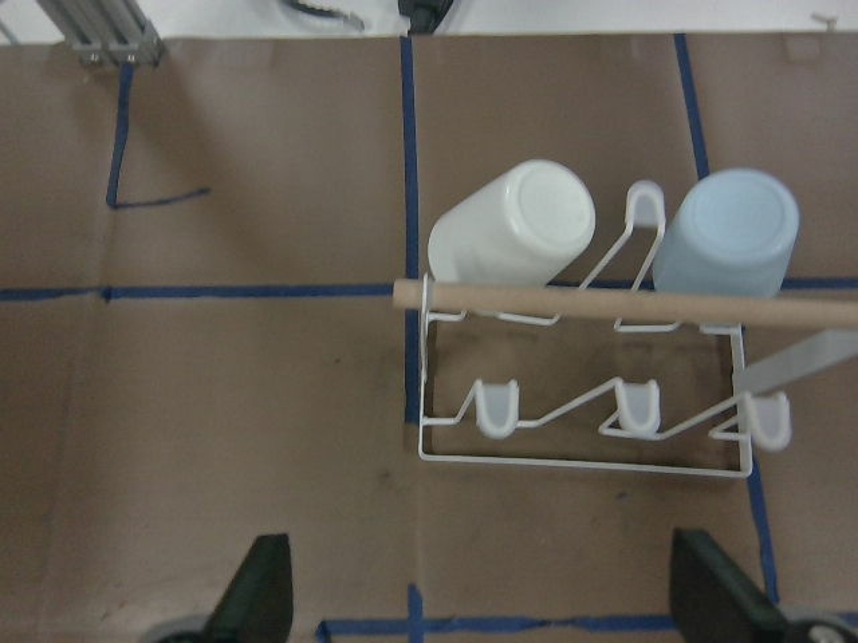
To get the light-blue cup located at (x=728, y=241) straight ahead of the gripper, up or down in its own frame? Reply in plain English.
In the gripper's frame, the vertical direction toward the light-blue cup located at (x=728, y=241) is up.

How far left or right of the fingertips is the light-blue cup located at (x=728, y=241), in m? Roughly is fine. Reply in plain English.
In the left-right direction, the light-blue cup located at (x=728, y=241) is displaced from the claw by 0.14 m to the right.

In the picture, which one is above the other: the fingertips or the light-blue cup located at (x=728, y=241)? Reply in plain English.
In the picture, the light-blue cup located at (x=728, y=241) is above the fingertips.

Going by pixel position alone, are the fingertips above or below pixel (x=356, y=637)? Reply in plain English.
The fingertips appear above pixel (x=356, y=637) in the shot.

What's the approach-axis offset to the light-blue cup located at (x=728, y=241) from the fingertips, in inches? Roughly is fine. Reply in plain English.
Only counting the approach direction, the light-blue cup located at (x=728, y=241) is forward of the fingertip plane by 7 in.

